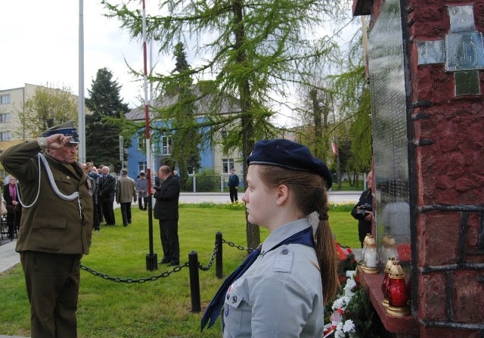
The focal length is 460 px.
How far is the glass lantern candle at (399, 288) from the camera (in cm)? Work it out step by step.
Opposite edges: (397, 260), (397, 316)
Real size ≈ 34.0 cm
Size in pixels = 316 - 260 = 56 px
Distance = focal length · real size / size in pixels = 460 · 34.0 / 56 = 279.3 cm
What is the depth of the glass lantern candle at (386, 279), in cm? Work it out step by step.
Opposite edges: (390, 257), (383, 305)
Real size ≈ 31.2 cm
Size in pixels = √((390 - 383)² + (305 - 257)²) = 49 px
Distance = focal length · real size / size in pixels = 460 · 31.2 / 49 = 292.9 cm
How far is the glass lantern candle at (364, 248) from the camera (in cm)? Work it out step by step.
Opposite edges: (371, 234), (361, 260)
Real size ≈ 25.9 cm
Size in pixels = √((371 - 361)² + (260 - 234)²) = 28 px
Distance = focal length · real size / size in pixels = 460 · 25.9 / 28 = 425.5 cm
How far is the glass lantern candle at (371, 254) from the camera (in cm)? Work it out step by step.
Opposite edges: (370, 235), (370, 273)
Real size ≈ 34.5 cm
Size in pixels = 273 - 235 = 38 px
Distance = focal length · real size / size in pixels = 460 · 34.5 / 38 = 417.6 cm
